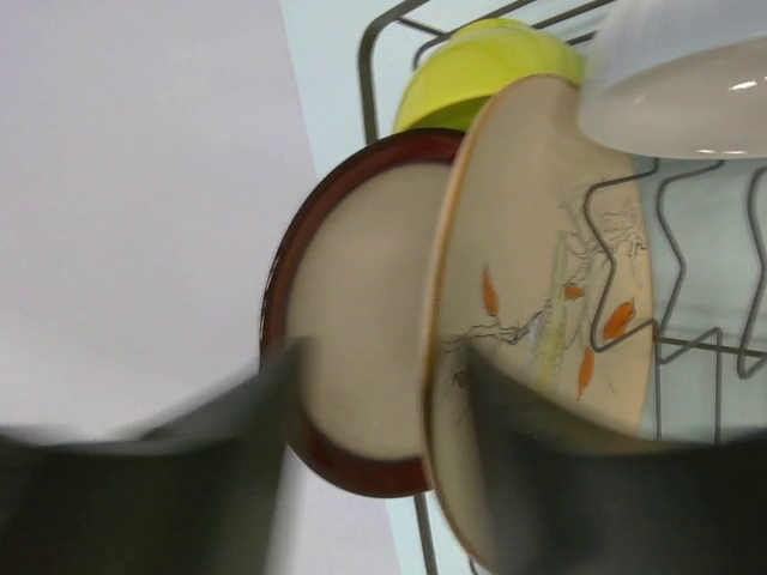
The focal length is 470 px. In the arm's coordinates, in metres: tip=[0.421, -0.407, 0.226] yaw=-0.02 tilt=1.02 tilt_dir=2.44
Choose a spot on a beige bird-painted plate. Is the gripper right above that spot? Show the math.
Beige bird-painted plate: at (536, 244)
Where the gripper would land: (629, 253)
Offset right in the picture ~ 0.007 m, ignoring height (the point only appears left of the landing spot because of the viewpoint)
Offset up in the picture ~ 0.020 m
Picture right, in the arm's axes = (cos(yaw), sin(yaw)) = (cos(-0.02), sin(-0.02)) = (1.000, -0.020)
Picture up, in the arm's axes = (-sin(yaw), cos(yaw)) = (0.020, 1.000)
Move = offset right * picture right + offset up * picture up = 0.007 * (1.000, -0.020) + 0.020 * (0.020, 1.000) = (0.007, 0.020) m
Goal = tip + move = (0.421, -0.407) + (0.007, 0.020) = (0.428, -0.387) m
Length of the move = sqrt(0.007**2 + 0.020**2) = 0.021 m
Lined up (within 0.02 m)? 0.021 >= 0.02, so no
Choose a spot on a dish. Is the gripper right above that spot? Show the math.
Dish: at (494, 53)
Where the gripper would land: (629, 253)
Offset right in the picture ~ -0.040 m
Offset up in the picture ~ 0.095 m
Picture right, in the arm's axes = (cos(yaw), sin(yaw)) = (cos(-0.02), sin(-0.02)) = (1.000, -0.020)
Picture up, in the arm's axes = (-sin(yaw), cos(yaw)) = (0.020, 1.000)
Move = offset right * picture right + offset up * picture up = -0.040 * (1.000, -0.020) + 0.095 * (0.020, 1.000) = (-0.038, 0.096) m
Goal = tip + move = (0.421, -0.407) + (-0.038, 0.096) = (0.383, -0.311) m
Length of the move = sqrt((-0.038)**2 + 0.096**2) = 0.103 m
Lined up (within 0.02 m)? 0.103 >= 0.02, so no
